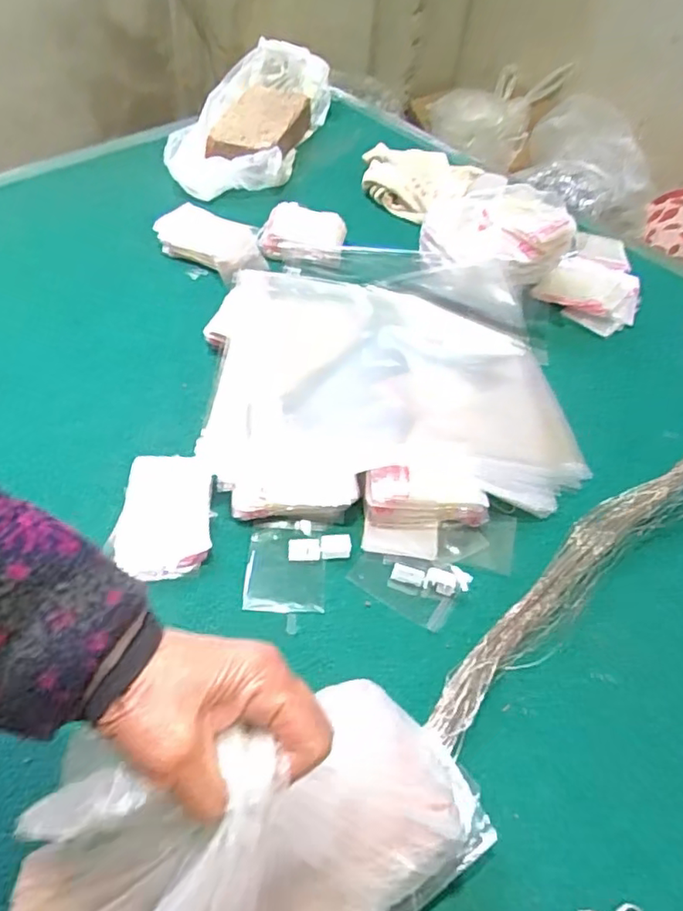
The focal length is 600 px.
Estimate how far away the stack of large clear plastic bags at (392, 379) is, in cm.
65.1
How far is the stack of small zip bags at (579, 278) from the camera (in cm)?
81.6
